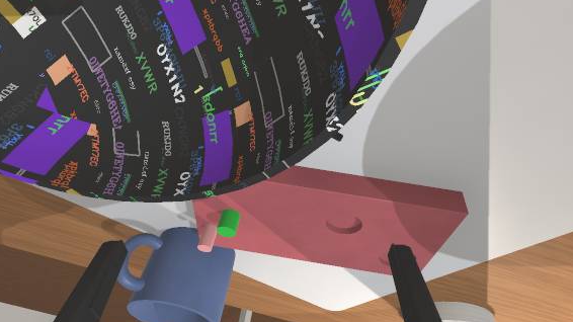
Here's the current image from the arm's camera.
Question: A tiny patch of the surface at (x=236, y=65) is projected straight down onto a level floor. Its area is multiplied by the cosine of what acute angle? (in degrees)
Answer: 42 degrees

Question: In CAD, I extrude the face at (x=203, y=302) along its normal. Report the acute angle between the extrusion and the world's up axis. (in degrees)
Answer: 90 degrees

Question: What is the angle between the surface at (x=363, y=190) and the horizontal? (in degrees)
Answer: 90 degrees

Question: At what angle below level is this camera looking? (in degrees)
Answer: 42 degrees

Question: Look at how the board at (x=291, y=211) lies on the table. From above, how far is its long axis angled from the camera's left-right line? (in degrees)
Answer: 5 degrees

